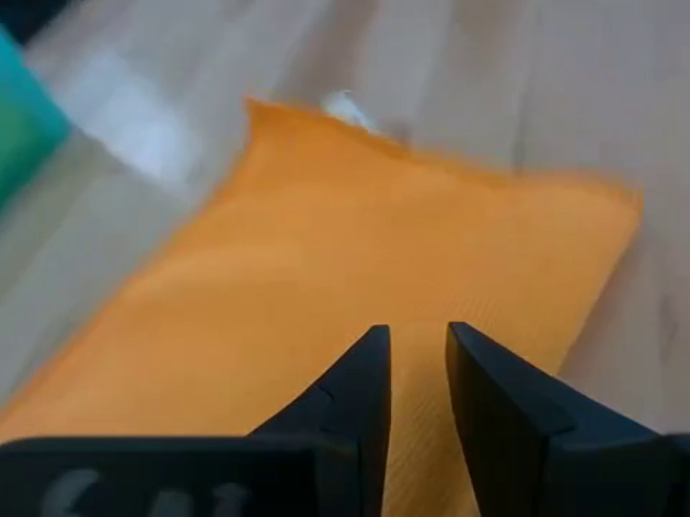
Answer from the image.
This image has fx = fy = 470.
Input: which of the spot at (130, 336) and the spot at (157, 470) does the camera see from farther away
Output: the spot at (130, 336)
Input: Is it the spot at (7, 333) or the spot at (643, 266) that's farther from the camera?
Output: the spot at (7, 333)
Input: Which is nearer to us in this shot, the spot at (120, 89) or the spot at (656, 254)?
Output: the spot at (656, 254)
